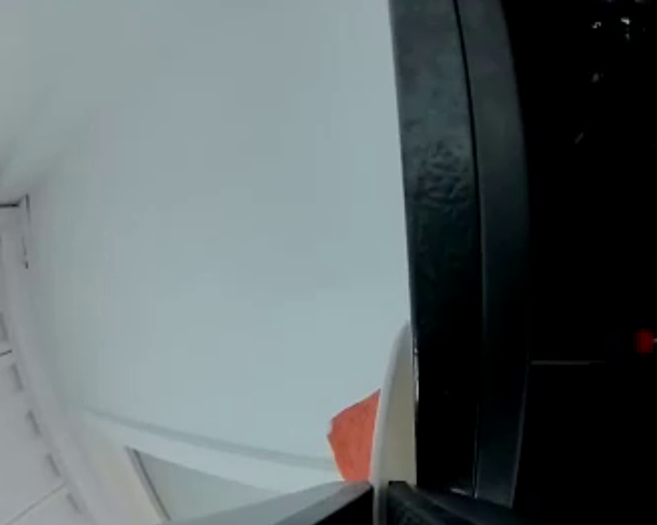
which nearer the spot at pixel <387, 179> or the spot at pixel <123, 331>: the spot at pixel <387, 179>
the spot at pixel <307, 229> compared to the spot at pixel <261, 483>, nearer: the spot at pixel <307, 229>
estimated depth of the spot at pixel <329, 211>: 20.4 inches
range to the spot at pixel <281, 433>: 24.0 inches
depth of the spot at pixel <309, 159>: 20.7 inches
